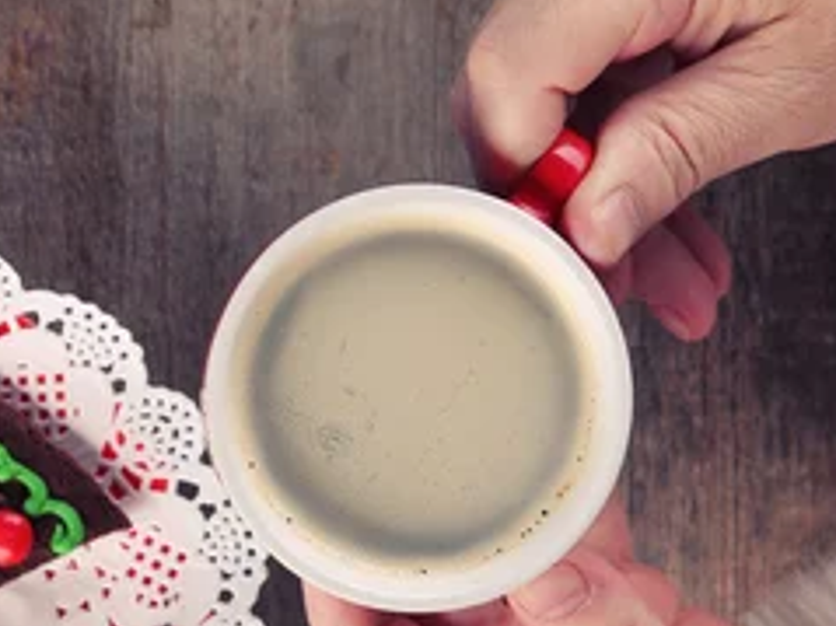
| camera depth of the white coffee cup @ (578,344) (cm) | 45.6 |
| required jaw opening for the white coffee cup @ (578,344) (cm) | 8.5 |
